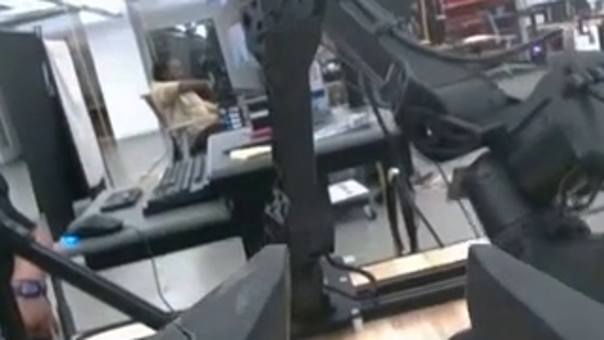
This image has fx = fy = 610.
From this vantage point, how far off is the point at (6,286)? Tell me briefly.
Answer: Somewhere near 720 millimeters.
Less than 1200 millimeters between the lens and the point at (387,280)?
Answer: Yes
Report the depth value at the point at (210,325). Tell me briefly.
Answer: Around 75 millimeters.
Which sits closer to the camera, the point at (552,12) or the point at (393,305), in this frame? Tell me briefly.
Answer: I'd say the point at (393,305).
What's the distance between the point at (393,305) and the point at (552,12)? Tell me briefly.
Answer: Straight line: 4124 millimeters.
